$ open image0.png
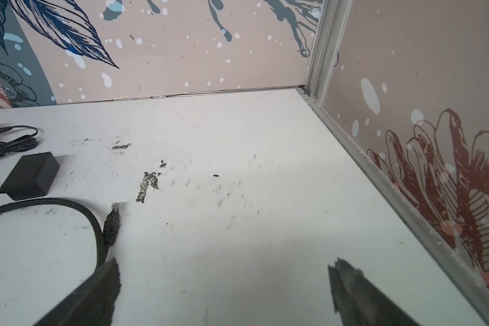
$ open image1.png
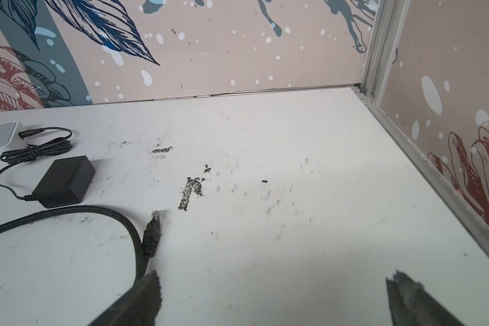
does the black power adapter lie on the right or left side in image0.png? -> left
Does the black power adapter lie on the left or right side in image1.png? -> left
